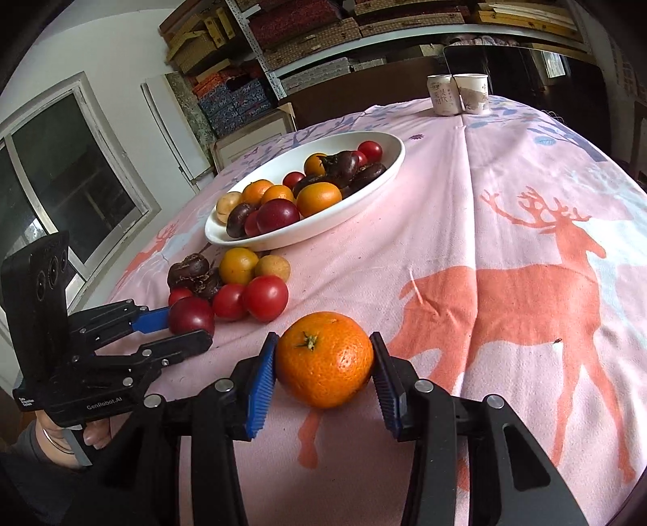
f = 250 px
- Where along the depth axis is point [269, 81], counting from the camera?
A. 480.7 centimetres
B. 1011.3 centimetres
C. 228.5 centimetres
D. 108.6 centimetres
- D.
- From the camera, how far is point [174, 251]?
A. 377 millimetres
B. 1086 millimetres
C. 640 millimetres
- A.
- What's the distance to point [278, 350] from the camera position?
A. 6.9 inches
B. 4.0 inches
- B.
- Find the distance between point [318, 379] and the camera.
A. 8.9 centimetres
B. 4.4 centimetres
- A.
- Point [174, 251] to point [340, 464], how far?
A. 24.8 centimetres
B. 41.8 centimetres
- B.
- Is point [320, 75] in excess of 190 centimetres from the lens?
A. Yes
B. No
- B.
